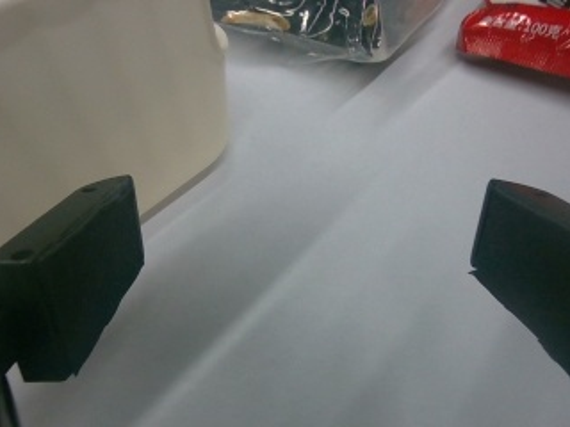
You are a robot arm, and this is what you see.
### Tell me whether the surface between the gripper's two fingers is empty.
Yes, it's empty.

### How far back from the lens is the point at x=369, y=299? In cm, please.
Looks like 13.4 cm.

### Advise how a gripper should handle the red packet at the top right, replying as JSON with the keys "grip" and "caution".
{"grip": "pinch it gently by an edge", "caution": "avoid squeezing hard, as the wrapper could crumple or tear"}

### Of the cream plastic box at pixel x=65, y=98 and the point at x=66, y=333, which lies nearer to the camera?
The point at x=66, y=333 is closest.

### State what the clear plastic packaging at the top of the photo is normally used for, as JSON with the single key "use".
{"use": "holding and protecting its contents while keeping them visible"}

